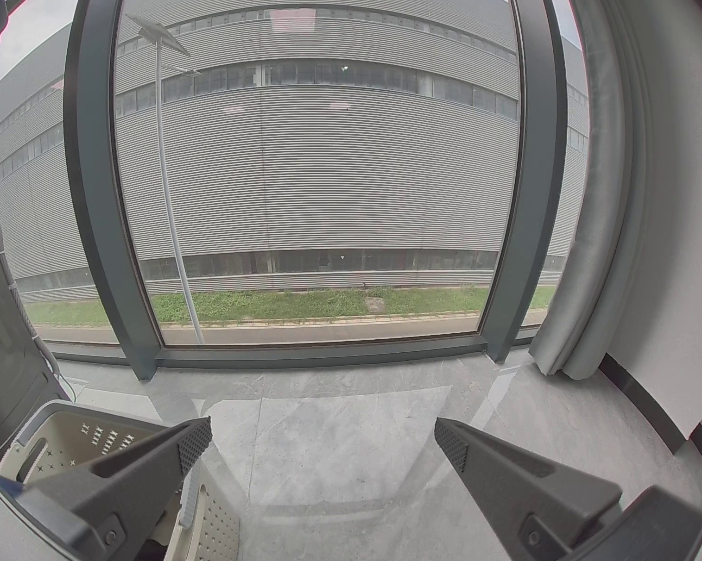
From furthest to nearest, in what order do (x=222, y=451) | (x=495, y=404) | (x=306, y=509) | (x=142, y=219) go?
1. (x=495, y=404)
2. (x=142, y=219)
3. (x=222, y=451)
4. (x=306, y=509)

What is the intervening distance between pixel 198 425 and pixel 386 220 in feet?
2.593

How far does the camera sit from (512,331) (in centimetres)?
90.1

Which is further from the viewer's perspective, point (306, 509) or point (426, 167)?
point (426, 167)

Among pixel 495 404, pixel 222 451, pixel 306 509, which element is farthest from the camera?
pixel 495 404

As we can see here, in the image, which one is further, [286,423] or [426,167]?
[426,167]

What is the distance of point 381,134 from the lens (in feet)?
2.265

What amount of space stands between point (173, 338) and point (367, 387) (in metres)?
0.808

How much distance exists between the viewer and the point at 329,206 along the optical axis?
29.58 inches

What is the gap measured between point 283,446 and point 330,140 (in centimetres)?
90.3

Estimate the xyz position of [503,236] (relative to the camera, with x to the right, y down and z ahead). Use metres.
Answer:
(0.624, -0.183, 0.911)

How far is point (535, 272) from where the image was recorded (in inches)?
31.59

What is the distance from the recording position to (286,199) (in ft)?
2.343

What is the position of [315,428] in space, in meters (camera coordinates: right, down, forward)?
(-0.097, 0.443, 0.637)

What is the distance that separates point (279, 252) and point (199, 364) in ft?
1.796

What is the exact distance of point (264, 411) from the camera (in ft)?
2.204

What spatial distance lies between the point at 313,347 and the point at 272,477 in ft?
1.666

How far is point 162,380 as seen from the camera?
70.5cm

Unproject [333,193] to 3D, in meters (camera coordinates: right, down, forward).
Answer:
(-0.051, -0.272, 0.737)

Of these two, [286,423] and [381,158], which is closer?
[286,423]

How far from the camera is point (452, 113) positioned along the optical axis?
697 millimetres

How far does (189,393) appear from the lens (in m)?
0.681

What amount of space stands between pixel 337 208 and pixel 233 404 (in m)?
0.728
